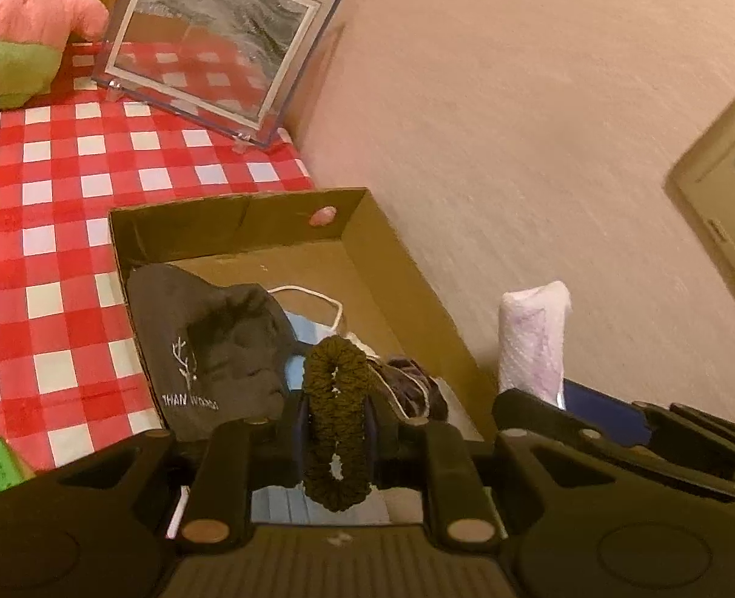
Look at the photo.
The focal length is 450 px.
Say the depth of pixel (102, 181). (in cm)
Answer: 33.0
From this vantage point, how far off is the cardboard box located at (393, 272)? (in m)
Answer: 0.364
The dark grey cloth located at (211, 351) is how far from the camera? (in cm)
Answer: 22.3
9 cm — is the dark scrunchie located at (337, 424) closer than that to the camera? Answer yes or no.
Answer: no
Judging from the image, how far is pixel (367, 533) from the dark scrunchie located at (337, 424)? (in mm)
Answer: 64
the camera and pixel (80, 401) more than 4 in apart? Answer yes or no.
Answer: yes
